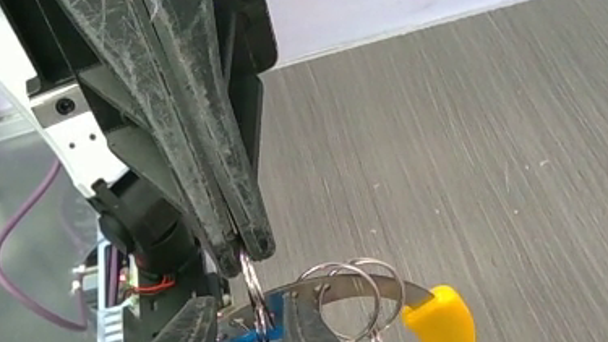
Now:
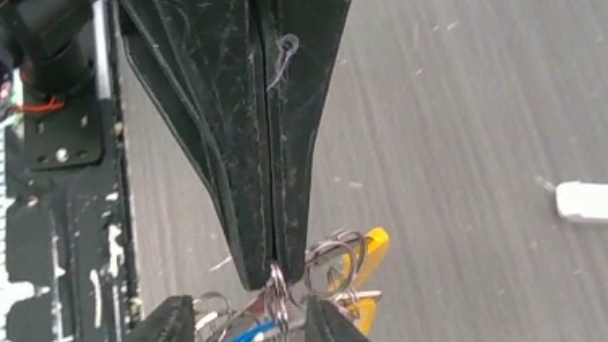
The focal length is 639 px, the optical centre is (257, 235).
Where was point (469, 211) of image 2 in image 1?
out of view
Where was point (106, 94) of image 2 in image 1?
[212, 269]
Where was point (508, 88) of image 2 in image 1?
out of view
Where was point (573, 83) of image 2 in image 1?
out of view
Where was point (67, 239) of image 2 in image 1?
out of view
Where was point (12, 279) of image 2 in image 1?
out of view
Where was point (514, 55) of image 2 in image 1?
out of view
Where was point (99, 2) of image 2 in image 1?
hidden
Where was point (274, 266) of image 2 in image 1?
moved
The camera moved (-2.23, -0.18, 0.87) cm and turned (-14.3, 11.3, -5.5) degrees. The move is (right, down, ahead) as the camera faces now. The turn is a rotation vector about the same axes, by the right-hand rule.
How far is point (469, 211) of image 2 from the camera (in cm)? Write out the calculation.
In image 1: out of view, so can't triangulate
Depth ≈ 56.1 cm
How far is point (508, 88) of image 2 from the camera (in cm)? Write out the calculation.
In image 1: out of view, so can't triangulate
Depth ≈ 60.5 cm
